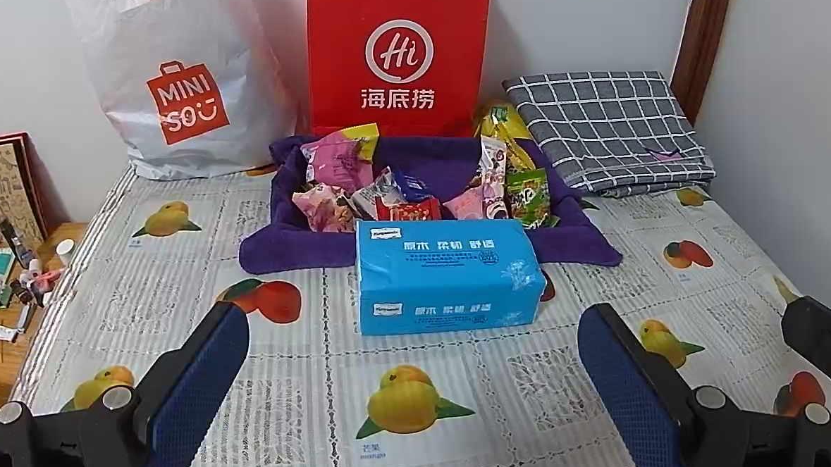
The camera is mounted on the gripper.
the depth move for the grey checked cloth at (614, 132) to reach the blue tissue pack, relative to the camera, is closer
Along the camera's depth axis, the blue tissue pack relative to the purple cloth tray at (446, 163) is closer.
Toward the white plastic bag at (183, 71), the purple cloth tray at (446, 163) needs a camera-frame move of 12.3 in left, 4.1 in up and 5.7 in back.
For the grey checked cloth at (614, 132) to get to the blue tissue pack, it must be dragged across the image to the left.
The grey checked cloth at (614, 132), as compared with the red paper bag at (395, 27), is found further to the right in the image.
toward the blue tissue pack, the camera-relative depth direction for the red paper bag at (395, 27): closer
